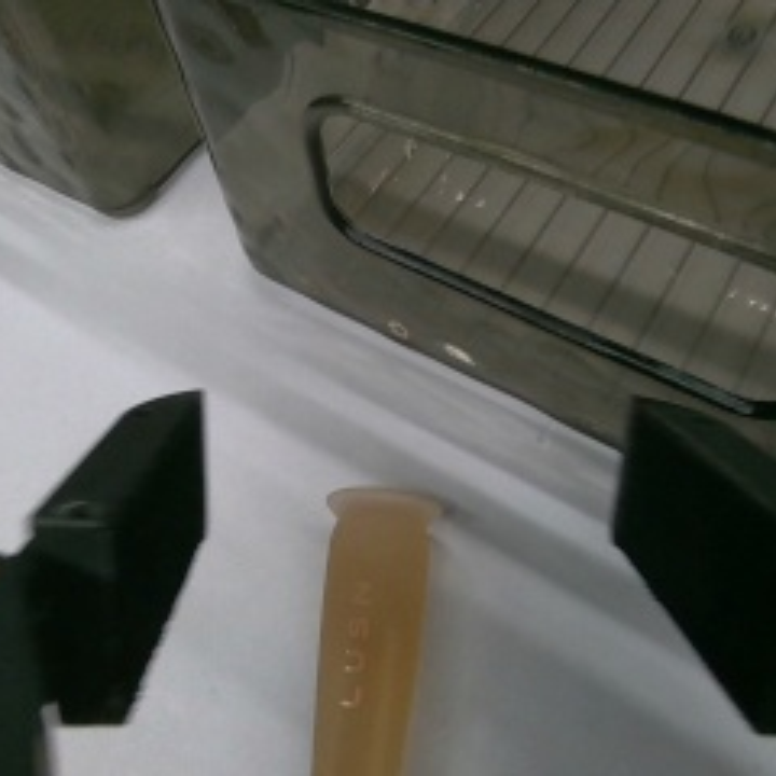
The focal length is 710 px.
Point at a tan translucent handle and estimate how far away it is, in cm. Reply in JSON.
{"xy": [370, 632], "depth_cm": 12.2}
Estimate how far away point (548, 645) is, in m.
0.12
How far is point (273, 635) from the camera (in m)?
0.13
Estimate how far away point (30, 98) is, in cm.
16.2
